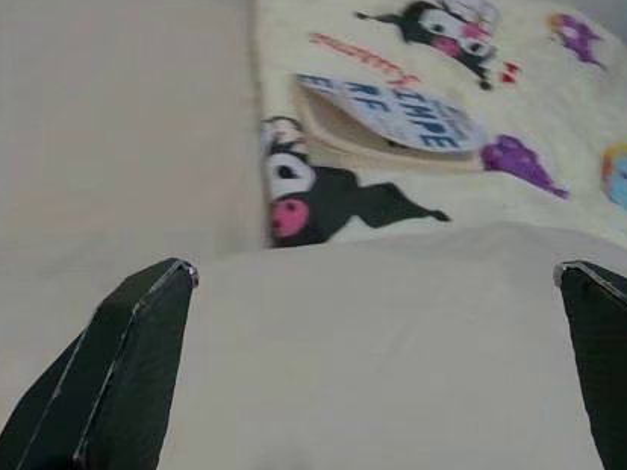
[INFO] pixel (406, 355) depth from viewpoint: 33.7 cm
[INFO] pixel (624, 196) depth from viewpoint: 75.1 cm
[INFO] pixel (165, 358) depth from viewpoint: 9.9 cm
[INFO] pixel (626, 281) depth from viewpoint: 9.8 cm
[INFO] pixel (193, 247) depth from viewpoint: 55.7 cm
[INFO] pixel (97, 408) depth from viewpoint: 7.4 cm
